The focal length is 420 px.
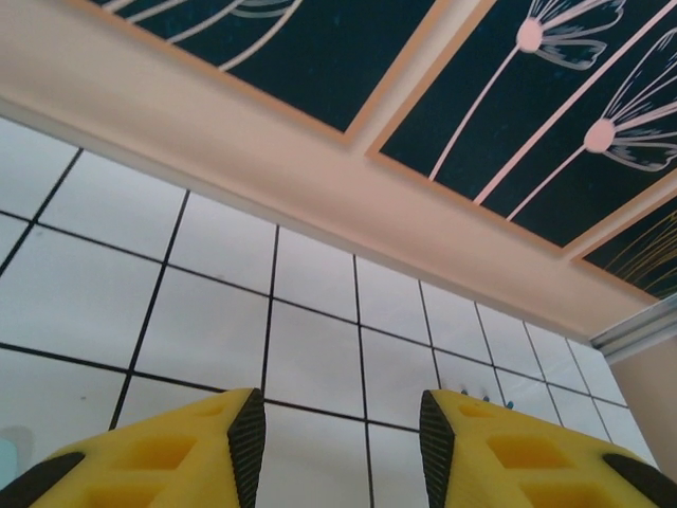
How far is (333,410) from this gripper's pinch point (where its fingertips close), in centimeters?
28.3

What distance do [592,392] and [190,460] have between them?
27.28 inches

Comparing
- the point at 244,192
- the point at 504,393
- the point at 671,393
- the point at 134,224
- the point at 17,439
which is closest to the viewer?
the point at 17,439

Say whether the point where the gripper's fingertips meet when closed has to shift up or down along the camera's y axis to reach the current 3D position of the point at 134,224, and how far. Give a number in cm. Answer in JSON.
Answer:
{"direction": "up", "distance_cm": 6.2}

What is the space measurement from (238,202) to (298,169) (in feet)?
0.243

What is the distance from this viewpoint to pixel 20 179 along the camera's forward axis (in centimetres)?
33.3

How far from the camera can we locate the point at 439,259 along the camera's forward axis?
0.569 metres

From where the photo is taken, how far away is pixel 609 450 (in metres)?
0.065

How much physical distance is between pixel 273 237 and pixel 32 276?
0.216 m

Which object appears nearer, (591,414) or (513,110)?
(513,110)

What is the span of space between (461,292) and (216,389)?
376 mm

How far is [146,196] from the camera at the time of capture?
0.390m

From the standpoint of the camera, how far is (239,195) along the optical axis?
1.503 feet

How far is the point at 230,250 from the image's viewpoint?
0.404m

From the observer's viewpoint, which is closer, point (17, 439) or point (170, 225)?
point (17, 439)

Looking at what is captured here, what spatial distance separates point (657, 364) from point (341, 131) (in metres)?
0.650

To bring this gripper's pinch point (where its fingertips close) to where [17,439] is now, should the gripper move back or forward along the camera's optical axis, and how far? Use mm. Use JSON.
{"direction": "forward", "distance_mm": 144}

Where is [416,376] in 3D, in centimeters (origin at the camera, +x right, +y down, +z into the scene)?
(8.3, 12.5, 43.6)

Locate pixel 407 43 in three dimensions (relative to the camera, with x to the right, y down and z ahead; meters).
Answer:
(0.062, -0.186, 0.364)

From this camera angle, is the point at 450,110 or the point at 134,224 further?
the point at 450,110

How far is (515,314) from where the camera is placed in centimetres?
62.2

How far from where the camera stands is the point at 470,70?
0.382m

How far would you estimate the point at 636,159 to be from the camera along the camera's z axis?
461 millimetres

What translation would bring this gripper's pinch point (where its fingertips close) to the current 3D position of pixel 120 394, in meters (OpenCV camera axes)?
(-0.147, 0.058, 0.185)

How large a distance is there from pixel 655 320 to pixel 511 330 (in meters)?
0.288

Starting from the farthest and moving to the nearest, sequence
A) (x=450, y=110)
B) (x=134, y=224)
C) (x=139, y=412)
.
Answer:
1. (x=450, y=110)
2. (x=134, y=224)
3. (x=139, y=412)

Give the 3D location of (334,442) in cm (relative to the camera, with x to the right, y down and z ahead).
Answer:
(-0.1, 15.3, 34.1)
